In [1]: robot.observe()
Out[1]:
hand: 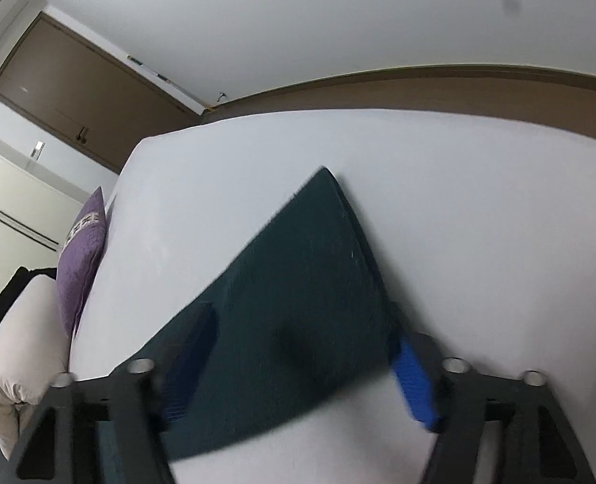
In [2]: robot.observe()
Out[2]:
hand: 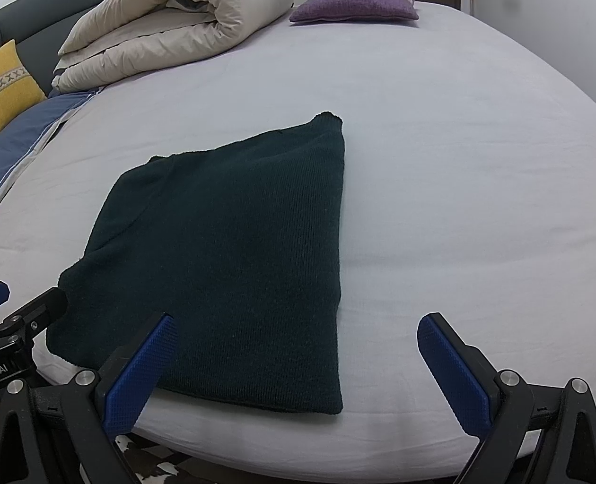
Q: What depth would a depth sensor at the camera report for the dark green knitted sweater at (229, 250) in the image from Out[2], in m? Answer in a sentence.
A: The depth is 0.21 m.
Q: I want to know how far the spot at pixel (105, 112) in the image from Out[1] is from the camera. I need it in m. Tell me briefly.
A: Maybe 2.26 m.
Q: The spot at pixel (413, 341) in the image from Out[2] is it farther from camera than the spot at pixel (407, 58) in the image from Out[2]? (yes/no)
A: no
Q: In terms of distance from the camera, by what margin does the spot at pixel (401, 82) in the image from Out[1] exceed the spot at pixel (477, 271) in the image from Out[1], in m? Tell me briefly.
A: Around 1.10 m deeper.
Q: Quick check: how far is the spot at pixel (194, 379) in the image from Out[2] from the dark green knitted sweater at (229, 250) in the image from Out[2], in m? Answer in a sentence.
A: It's about 0.09 m.
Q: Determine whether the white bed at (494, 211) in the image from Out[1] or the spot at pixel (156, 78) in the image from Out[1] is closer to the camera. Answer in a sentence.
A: The white bed at (494, 211) in the image from Out[1] is the nearer one.
